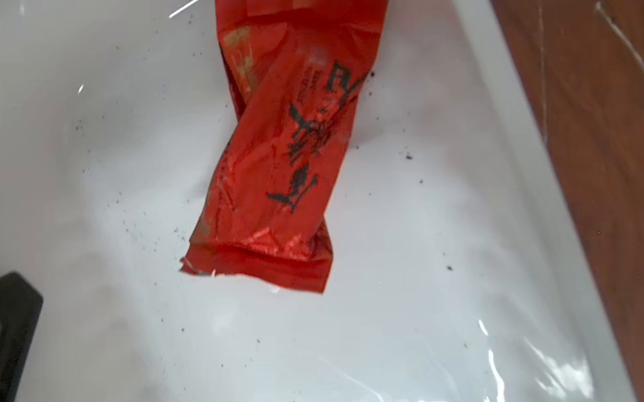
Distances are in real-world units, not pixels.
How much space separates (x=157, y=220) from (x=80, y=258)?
0.04 metres

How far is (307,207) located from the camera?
137 mm

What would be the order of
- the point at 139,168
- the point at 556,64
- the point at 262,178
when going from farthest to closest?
the point at 139,168 → the point at 556,64 → the point at 262,178

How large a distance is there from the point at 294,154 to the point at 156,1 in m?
0.09

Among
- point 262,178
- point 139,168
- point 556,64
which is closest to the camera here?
point 262,178

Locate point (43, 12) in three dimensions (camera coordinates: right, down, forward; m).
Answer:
(-0.102, -0.066, 0.146)

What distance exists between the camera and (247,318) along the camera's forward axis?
0.18 metres

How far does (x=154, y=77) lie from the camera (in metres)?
0.17

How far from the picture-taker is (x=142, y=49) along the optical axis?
172mm

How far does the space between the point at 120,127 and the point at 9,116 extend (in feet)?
0.14

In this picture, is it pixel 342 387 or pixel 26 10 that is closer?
pixel 26 10

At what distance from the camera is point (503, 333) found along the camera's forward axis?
0.17 metres

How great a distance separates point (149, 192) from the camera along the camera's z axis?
181 mm

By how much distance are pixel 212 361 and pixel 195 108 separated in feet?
0.34

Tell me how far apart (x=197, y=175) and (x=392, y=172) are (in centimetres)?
7.5

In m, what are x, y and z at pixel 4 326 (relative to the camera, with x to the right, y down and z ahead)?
(-0.104, 0.039, 0.125)

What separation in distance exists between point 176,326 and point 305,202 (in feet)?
0.31

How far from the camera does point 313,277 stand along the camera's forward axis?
139 mm

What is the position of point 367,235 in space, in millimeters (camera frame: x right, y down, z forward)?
(15, 12, 174)

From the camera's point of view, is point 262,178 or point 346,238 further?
point 346,238

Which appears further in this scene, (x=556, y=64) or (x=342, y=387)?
(x=342, y=387)

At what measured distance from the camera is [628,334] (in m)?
0.17

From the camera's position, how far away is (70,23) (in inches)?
6.27
